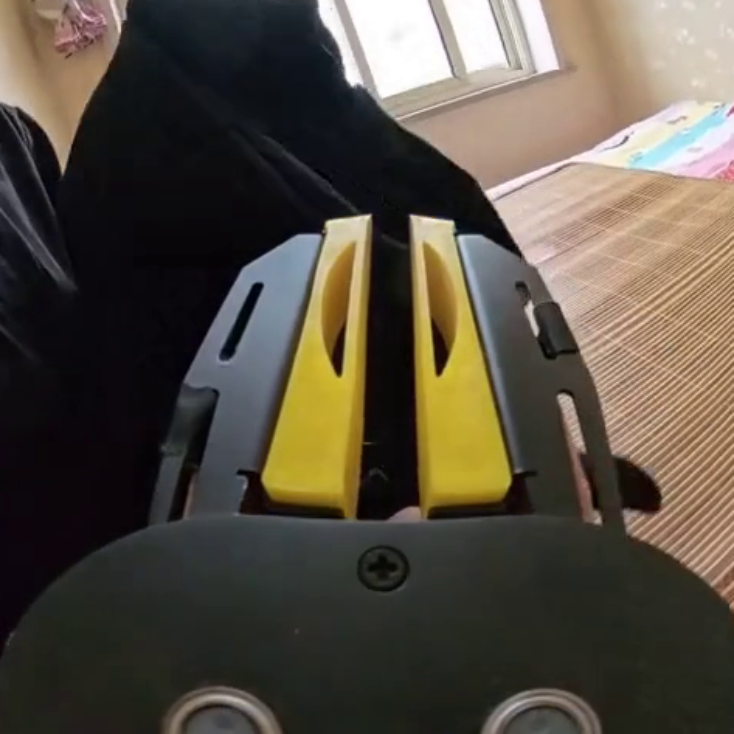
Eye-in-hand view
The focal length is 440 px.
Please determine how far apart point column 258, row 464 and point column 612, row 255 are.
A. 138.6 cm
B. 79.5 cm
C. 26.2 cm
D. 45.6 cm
B. 79.5 cm
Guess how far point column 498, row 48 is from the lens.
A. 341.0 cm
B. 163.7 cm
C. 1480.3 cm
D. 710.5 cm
B. 163.7 cm
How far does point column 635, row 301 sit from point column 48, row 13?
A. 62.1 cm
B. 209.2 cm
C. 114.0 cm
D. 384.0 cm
B. 209.2 cm
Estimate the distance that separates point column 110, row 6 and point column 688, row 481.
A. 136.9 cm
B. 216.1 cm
B. 216.1 cm
